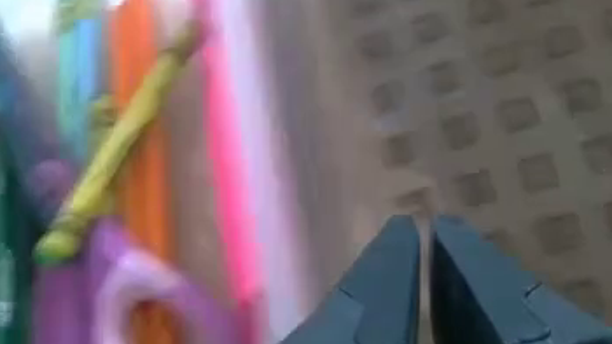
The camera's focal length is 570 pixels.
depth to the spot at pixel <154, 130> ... 0.192 m
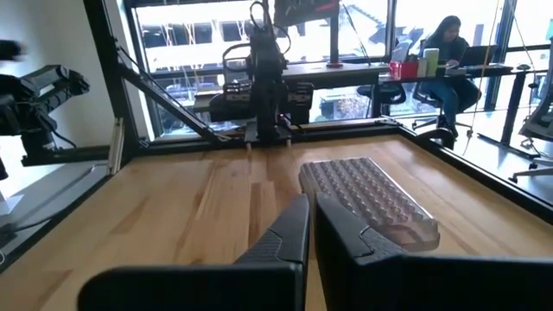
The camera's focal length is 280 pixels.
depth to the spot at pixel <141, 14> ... 2.981 m
